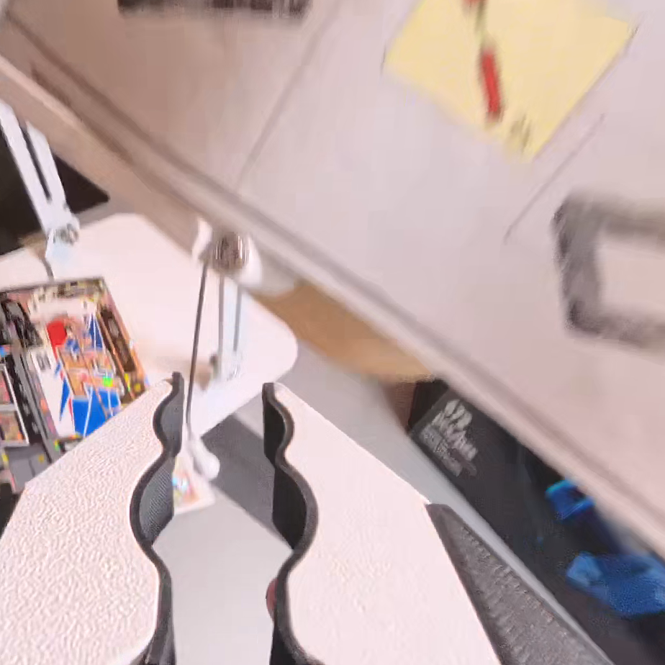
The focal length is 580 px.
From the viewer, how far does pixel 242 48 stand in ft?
0.544

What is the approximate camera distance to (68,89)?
0.597 feet

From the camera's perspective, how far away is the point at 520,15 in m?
0.149

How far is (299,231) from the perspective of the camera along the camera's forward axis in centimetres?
16.4

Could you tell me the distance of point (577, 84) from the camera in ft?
0.483

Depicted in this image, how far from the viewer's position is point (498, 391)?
159mm

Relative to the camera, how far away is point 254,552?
0.908 feet

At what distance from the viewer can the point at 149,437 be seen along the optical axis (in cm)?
10.2

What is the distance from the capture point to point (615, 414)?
15.0 cm
